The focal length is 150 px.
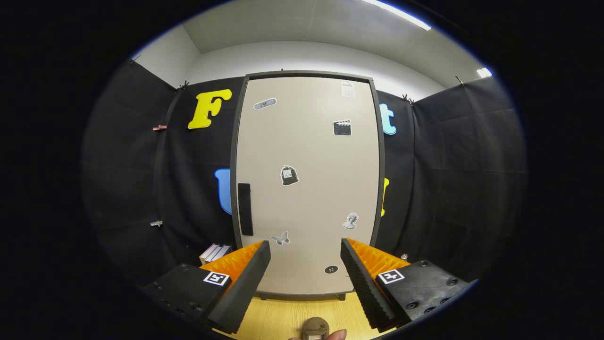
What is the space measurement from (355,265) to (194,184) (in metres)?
0.937

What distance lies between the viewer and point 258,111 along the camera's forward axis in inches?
14.05

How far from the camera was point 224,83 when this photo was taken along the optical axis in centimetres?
74.6

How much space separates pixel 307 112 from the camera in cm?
35.9

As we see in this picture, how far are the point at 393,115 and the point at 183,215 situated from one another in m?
1.604

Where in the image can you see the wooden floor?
(283,314)

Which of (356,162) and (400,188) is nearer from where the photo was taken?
(356,162)

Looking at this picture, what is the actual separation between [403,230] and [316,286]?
92.8 cm

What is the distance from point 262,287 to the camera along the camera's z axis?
39.7 centimetres

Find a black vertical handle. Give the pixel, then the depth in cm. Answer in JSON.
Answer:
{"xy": [245, 209], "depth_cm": 36.9}

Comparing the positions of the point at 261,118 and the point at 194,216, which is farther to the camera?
the point at 194,216

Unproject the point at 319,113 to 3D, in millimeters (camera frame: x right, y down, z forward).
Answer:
(33, -180, 359)

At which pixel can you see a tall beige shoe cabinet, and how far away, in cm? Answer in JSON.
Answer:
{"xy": [306, 189], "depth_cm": 37.0}

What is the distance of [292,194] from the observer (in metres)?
0.370

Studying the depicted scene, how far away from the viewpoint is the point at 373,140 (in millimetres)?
364

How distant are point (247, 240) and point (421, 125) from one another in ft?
4.242

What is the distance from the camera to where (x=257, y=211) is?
0.371m

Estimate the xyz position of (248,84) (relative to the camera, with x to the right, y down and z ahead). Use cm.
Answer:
(-16.7, -30.5, 35.2)

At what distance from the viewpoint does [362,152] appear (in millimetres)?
366

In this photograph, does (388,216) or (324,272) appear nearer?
(324,272)
